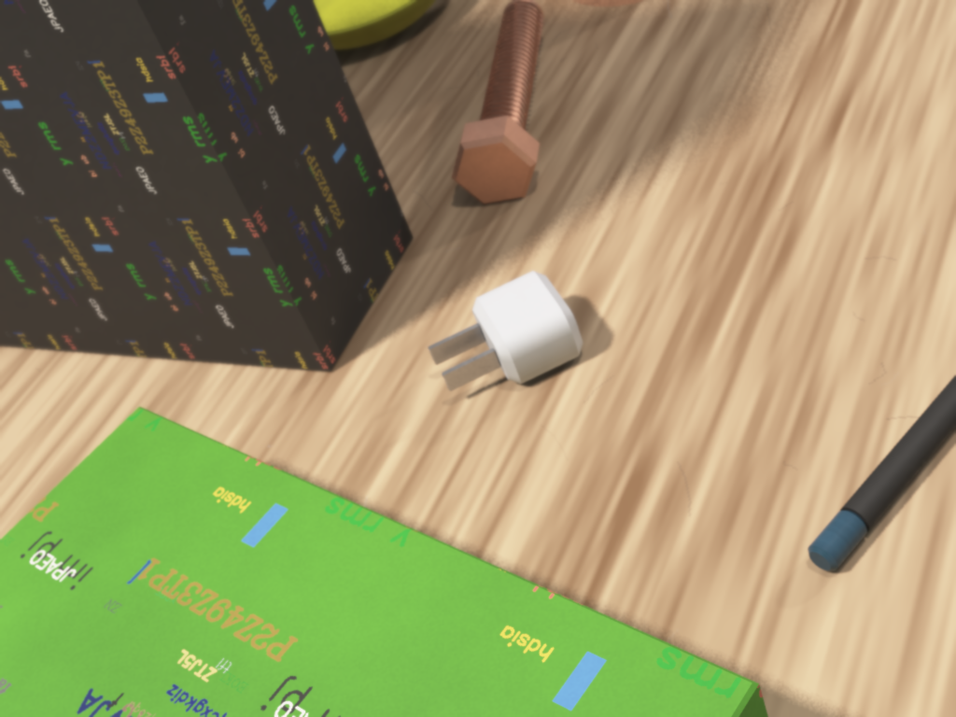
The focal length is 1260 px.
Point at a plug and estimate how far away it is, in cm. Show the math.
Position in the image: (513, 333)
Edge pixels: (482, 295), (524, 382)
Span in pixels = sqrt((524 - 482)^2 + (382 - 295)^2) = 97 px
Real span ≈ 2.8 cm
Depth = focal length * real span / span in pixels = 1260 * 2.8 / 97 = 36.4 cm
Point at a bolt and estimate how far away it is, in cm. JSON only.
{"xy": [500, 128], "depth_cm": 40.0}
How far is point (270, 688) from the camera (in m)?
0.25
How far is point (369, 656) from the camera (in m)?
0.25
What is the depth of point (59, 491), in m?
0.31
